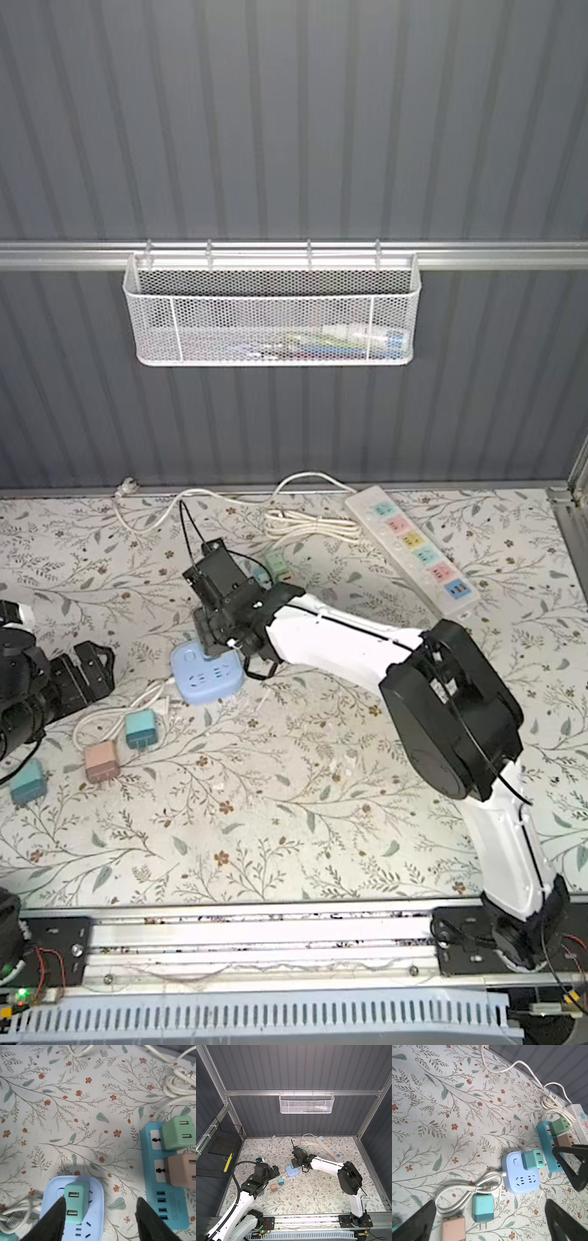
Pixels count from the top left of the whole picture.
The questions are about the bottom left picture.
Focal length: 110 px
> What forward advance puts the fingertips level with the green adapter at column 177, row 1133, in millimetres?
Roughly 73 millimetres.
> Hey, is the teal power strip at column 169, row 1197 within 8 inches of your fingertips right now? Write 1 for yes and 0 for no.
1
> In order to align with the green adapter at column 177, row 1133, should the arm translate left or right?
Right.
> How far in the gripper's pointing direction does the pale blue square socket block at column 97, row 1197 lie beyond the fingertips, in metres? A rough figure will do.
Estimated 0.05 metres.
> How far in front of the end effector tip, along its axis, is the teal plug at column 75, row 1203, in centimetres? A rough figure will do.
Close to 2 centimetres.
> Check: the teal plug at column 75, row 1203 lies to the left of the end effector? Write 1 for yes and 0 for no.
1
